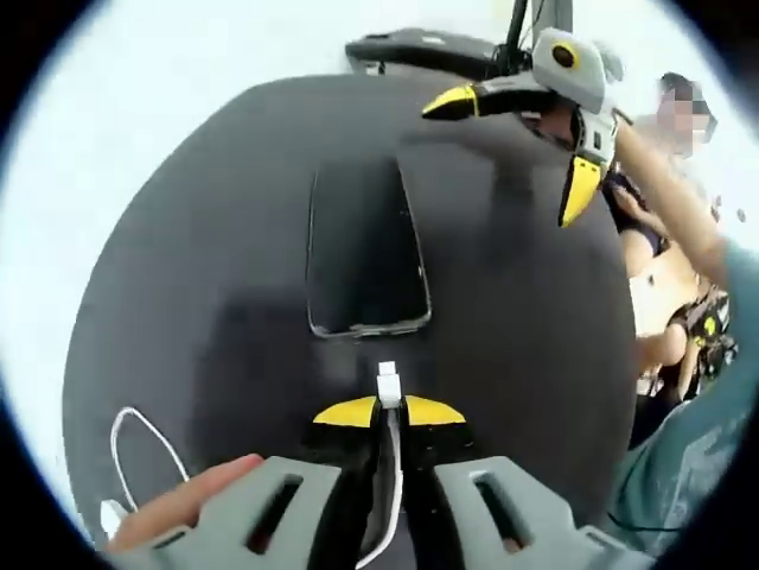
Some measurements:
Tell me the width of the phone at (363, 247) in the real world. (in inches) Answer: 3.2 in.
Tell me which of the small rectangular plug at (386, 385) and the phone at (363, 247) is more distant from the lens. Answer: The phone.
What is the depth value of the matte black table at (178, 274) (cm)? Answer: 16.7 cm.
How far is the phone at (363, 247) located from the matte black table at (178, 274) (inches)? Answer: 6.7 in.
